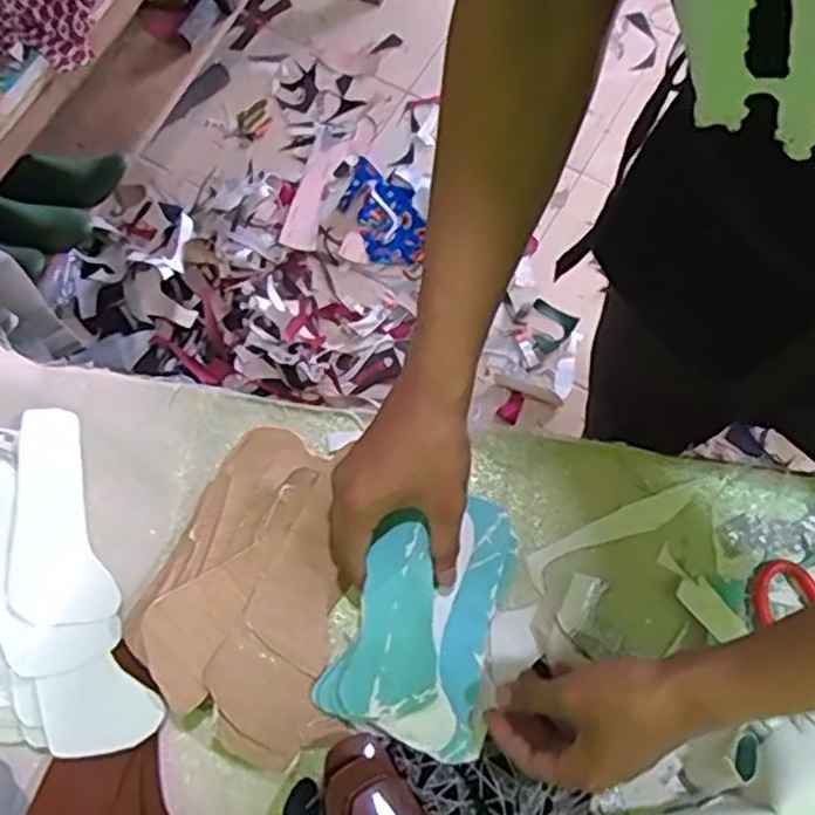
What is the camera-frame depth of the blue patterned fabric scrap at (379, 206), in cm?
154.4
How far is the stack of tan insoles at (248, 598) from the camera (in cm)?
54.3
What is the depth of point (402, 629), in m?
0.492
